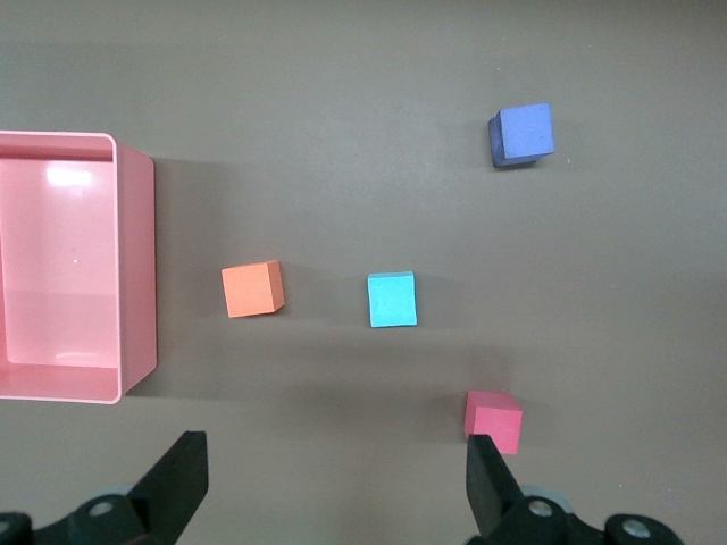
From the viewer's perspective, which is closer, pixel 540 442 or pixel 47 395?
pixel 47 395

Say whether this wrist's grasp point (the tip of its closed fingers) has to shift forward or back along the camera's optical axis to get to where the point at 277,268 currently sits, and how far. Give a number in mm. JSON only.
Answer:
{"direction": "forward", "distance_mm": 432}

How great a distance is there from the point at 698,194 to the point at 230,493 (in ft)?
2.535

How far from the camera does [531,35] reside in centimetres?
56.2

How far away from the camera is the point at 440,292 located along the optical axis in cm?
60.3

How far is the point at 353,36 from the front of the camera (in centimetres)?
57.2

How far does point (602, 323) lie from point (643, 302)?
6.0 centimetres

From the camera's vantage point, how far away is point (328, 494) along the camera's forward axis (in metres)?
0.641

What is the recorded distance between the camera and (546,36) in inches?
22.12

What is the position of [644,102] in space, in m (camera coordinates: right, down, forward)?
(0.360, -0.227, 0.565)

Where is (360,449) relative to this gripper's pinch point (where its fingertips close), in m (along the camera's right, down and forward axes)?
(0.001, 0.185, 0.467)

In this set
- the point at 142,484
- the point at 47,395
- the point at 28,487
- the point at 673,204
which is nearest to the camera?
the point at 142,484

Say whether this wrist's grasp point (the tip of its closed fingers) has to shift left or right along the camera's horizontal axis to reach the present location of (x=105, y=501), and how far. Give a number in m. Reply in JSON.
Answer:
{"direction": "left", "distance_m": 0.052}

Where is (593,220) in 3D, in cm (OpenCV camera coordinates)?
(30.2, -7.6, 58.4)

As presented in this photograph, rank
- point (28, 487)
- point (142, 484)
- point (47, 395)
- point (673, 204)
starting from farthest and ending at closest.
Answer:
point (28, 487) → point (673, 204) → point (47, 395) → point (142, 484)

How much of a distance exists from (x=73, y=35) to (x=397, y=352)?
0.613m

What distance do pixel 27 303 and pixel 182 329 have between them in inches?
8.95

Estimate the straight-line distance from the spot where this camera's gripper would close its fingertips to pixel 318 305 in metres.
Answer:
0.452

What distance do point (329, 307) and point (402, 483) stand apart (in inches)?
10.91

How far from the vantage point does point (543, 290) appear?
59.6cm

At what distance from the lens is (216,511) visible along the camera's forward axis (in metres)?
0.651

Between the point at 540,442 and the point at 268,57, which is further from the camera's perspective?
the point at 540,442

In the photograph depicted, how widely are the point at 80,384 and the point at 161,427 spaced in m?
0.129

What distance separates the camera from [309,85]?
1.906 ft

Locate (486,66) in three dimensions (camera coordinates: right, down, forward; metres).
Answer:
(0.156, -0.275, 0.569)

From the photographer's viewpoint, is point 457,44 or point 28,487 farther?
point 28,487

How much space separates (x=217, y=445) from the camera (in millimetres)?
640
